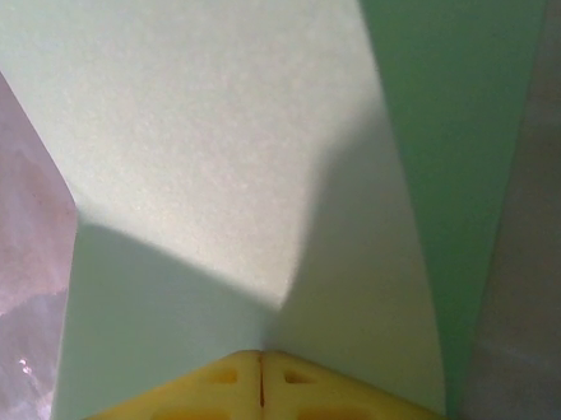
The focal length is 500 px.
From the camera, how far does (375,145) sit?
66 mm

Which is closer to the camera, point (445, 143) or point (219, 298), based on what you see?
point (445, 143)

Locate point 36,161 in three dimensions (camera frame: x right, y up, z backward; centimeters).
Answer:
(-6.7, 1.4, -13.5)

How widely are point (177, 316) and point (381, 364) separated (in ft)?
0.16

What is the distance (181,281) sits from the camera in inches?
4.04

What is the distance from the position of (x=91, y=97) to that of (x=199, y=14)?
40 mm

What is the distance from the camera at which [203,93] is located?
0.08m

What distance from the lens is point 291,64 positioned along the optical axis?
7.0 cm

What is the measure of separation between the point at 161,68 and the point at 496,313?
0.218 feet

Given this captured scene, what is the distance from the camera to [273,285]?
0.09m

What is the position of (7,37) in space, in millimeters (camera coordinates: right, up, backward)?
(-72, 46, -127)

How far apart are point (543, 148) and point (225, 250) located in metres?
0.06

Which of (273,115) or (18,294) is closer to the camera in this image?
(273,115)

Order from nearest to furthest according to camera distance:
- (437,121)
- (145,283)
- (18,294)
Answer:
(437,121) < (145,283) < (18,294)

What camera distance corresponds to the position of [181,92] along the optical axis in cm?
8.7

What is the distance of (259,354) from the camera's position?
0.09m

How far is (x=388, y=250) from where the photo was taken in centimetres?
7.0

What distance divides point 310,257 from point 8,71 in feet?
0.34

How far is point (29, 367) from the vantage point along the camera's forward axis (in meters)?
0.19

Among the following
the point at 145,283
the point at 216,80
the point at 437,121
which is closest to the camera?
the point at 437,121

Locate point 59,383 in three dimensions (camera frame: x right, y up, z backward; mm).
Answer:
(-72, -56, -161)

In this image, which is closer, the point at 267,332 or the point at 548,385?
the point at 548,385

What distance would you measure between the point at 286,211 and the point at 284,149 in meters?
0.01
